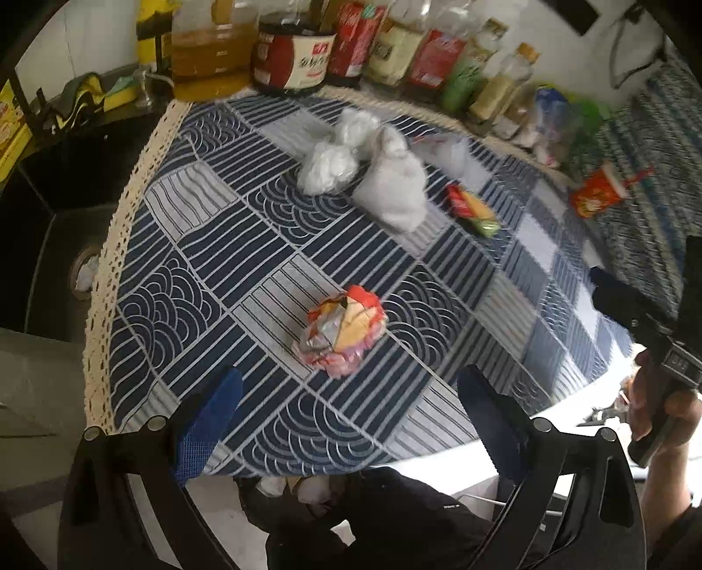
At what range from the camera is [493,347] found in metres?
0.233

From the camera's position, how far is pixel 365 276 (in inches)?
8.76

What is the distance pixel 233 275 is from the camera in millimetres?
193

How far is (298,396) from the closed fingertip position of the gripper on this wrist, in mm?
70

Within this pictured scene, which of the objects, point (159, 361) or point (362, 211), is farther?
point (362, 211)

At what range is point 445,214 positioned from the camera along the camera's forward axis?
27.4cm

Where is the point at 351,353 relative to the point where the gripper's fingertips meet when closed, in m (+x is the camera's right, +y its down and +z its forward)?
(0.000, 0.002, 0.034)

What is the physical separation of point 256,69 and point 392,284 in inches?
12.81

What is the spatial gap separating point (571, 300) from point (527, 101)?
38.7 centimetres

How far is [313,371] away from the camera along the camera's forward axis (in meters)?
0.185

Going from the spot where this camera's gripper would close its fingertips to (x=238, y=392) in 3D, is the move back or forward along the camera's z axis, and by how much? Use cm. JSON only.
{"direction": "back", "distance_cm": 3.1}

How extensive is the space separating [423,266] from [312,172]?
12.7cm

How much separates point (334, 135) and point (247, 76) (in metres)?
0.189

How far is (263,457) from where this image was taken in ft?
0.503

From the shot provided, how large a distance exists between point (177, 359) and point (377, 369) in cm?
14.8

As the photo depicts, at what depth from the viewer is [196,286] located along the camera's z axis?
181mm

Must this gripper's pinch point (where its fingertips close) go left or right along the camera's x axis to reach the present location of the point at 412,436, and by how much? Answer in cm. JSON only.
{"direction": "right", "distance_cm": 4.7}

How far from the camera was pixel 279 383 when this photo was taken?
17.6cm

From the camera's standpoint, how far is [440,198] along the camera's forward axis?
11.04 inches

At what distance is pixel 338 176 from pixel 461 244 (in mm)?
145

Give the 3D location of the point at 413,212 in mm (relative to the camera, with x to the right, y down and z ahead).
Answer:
(54, -72, 230)

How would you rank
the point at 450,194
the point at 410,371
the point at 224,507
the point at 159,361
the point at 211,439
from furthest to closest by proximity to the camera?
the point at 224,507 → the point at 450,194 → the point at 410,371 → the point at 159,361 → the point at 211,439

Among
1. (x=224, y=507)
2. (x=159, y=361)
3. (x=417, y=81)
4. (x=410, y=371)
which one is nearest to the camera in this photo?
(x=159, y=361)

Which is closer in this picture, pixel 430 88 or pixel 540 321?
pixel 540 321

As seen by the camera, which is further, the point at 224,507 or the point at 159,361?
the point at 224,507

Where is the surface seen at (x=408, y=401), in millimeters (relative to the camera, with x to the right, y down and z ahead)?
(43, 84, 195)

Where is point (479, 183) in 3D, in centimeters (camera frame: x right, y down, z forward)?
(17.2, -14.9, 31.6)
